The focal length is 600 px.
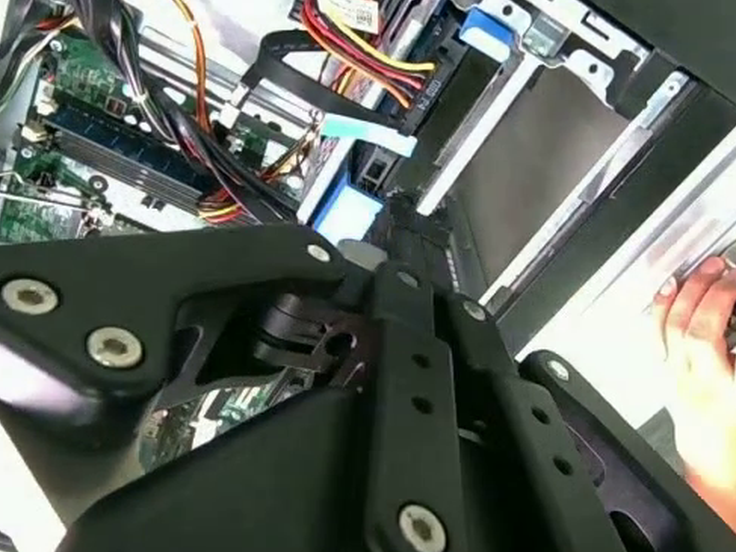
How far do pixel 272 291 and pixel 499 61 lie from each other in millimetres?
136

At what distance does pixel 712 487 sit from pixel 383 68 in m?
0.480

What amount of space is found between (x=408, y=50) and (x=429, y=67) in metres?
0.015

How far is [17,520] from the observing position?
0.220 feet

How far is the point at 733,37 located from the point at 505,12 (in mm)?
68

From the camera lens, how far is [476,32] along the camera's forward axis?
18.7 centimetres

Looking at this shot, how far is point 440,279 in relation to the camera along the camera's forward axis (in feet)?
0.440

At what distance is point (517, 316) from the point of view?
23.7 cm

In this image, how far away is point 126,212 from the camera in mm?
385

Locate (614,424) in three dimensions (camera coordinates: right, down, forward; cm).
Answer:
(4.4, 2.7, 10.8)

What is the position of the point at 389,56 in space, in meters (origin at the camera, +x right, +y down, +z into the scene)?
(0.008, -0.079, 0.216)

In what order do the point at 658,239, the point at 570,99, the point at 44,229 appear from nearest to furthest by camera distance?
the point at 570,99, the point at 44,229, the point at 658,239

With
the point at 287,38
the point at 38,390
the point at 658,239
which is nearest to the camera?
the point at 38,390

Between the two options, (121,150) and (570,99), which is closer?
(570,99)

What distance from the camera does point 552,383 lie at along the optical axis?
0.115m

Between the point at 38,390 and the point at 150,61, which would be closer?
the point at 38,390

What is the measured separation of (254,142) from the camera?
361mm

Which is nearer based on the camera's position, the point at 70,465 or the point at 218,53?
the point at 70,465

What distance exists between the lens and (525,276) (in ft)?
0.762

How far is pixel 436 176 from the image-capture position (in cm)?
22.5

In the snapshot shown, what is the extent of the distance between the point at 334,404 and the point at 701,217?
1.342 feet

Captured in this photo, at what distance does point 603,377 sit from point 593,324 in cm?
6.1

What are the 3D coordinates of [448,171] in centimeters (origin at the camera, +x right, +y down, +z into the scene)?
(3.0, -3.9, 22.3)
